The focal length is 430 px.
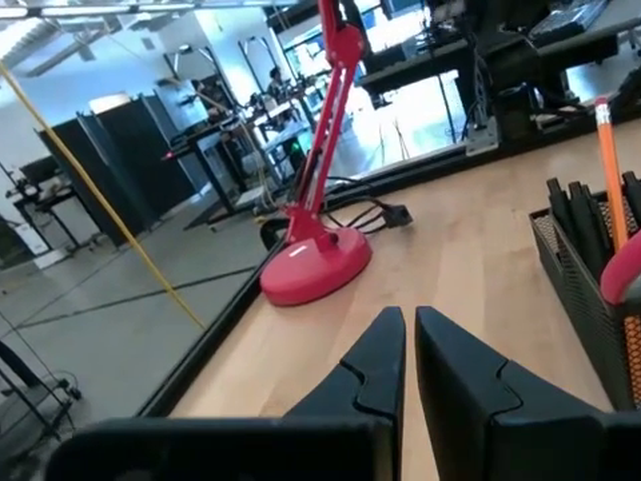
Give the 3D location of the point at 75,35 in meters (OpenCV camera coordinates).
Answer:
(-2.509, -2.111, 4.718)

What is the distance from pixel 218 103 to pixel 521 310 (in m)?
4.642

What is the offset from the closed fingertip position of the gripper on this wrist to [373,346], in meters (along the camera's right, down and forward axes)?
(-0.011, -0.001, -0.028)

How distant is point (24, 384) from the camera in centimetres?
274.2

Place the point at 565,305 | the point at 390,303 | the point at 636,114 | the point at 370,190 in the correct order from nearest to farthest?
the point at 565,305, the point at 390,303, the point at 636,114, the point at 370,190

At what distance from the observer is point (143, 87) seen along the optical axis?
489.3cm

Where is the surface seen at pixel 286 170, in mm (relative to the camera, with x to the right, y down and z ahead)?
(-376, -800, 5029)

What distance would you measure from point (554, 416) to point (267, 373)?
0.386 m

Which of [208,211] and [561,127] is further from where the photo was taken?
[208,211]

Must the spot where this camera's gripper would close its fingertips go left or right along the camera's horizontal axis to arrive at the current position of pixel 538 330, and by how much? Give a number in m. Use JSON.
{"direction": "right", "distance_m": 0.139}

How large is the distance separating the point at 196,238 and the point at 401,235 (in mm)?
4371

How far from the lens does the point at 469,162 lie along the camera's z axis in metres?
0.652

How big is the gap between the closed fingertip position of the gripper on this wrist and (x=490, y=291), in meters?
0.290

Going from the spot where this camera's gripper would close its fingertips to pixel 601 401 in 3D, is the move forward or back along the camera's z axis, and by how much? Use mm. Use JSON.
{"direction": "forward", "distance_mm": 123}

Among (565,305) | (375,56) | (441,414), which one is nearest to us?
(441,414)

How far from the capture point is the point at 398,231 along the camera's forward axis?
56.5 centimetres

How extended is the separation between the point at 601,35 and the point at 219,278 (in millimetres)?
2916

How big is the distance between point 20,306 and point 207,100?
2.796 m

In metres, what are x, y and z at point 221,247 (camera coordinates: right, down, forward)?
(-0.889, 0.069, 4.032)

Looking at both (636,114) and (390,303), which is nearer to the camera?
(390,303)

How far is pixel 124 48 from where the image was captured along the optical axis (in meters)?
4.806

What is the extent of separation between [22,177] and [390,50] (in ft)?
16.813

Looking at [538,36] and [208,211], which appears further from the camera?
[208,211]

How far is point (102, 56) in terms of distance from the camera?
4785 millimetres

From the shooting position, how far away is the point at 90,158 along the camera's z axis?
4838 mm

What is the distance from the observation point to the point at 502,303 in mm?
346

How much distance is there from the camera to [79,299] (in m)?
4.467
